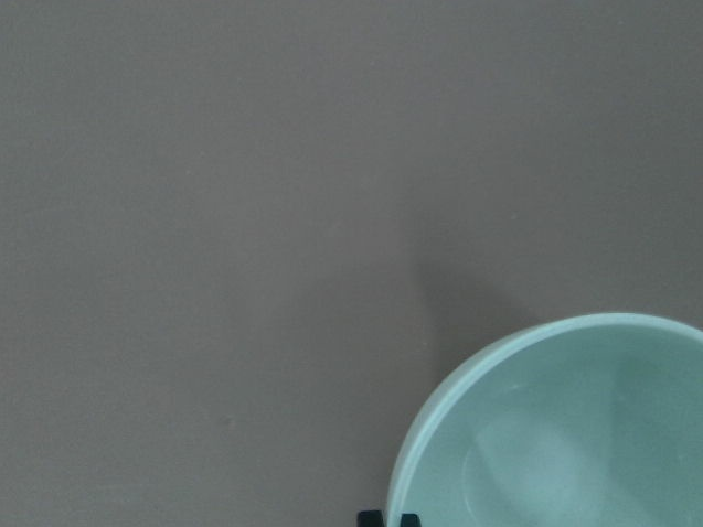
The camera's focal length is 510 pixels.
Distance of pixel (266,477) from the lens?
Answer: It's about 19.8 centimetres away.
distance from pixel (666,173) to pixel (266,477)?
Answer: It's about 20.2 centimetres.
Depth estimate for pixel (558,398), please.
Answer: 19.6 centimetres from the camera.
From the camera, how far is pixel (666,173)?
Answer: Estimated at 21.1 centimetres.
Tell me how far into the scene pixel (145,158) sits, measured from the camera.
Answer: Estimated at 19.9 centimetres.
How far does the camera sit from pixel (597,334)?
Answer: 18.6 centimetres from the camera.
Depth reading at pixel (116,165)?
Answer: Its depth is about 19.8 centimetres.
